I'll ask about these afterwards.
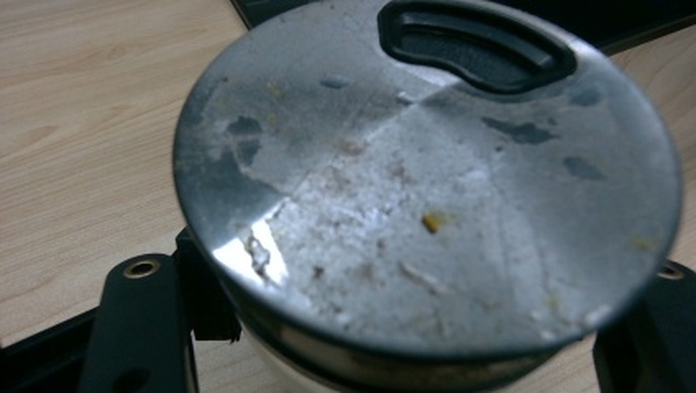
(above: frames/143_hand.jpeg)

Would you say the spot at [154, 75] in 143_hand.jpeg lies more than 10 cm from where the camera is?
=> yes
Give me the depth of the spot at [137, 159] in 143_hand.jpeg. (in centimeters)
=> 17.6
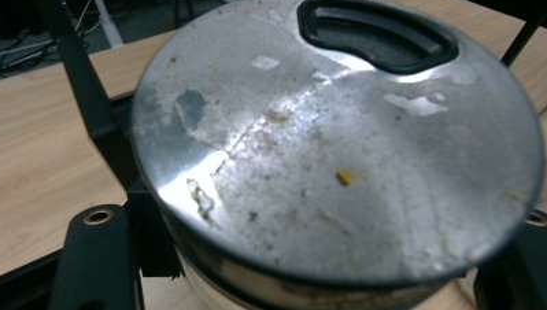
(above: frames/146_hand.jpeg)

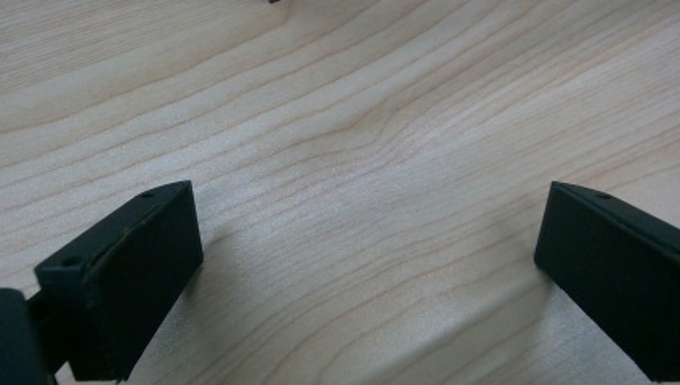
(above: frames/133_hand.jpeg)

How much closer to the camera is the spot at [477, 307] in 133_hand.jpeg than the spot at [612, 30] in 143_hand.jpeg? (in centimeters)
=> 12.0
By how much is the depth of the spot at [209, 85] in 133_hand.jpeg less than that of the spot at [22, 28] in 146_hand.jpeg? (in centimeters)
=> 158.9
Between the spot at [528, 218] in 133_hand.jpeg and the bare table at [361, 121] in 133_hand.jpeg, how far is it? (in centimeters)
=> 7.2
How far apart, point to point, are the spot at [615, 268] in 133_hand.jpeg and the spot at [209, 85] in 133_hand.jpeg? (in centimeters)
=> 14.5
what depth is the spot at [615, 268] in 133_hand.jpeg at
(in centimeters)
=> 7.1
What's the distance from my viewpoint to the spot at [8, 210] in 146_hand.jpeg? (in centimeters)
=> 21.4
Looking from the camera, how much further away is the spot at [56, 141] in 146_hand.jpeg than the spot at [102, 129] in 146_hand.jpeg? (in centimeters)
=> 17.5
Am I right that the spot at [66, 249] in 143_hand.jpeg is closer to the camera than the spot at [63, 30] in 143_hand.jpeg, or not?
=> yes
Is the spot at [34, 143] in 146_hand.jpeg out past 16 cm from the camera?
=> yes
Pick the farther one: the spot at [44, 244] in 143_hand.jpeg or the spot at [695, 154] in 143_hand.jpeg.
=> spot at [695, 154] in 143_hand.jpeg
